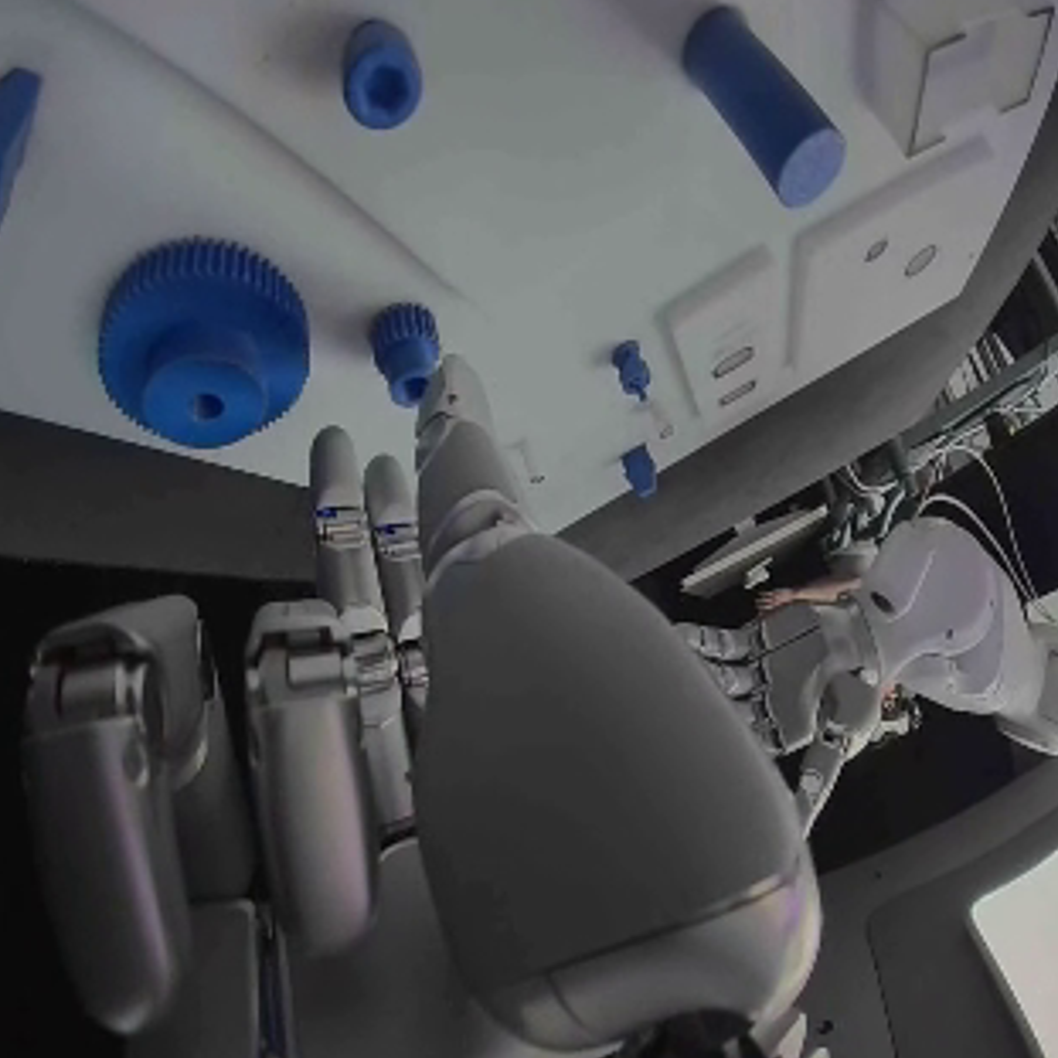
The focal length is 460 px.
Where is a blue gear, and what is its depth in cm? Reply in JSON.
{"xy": [209, 345], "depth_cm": 9.8}
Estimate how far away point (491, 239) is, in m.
0.115
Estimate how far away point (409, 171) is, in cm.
8.8
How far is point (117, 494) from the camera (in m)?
0.153
